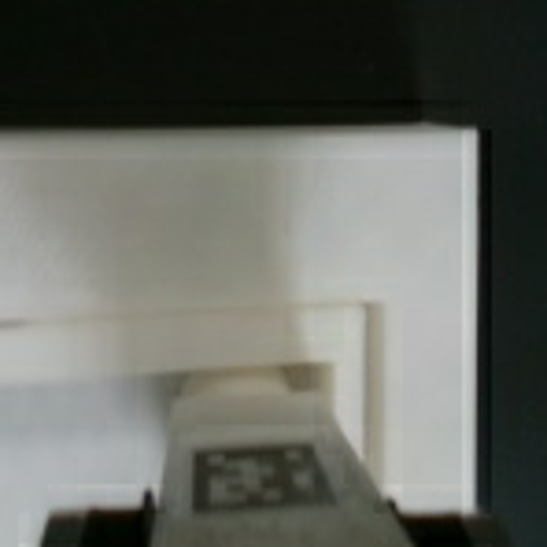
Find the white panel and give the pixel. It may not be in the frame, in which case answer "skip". x=145, y=223
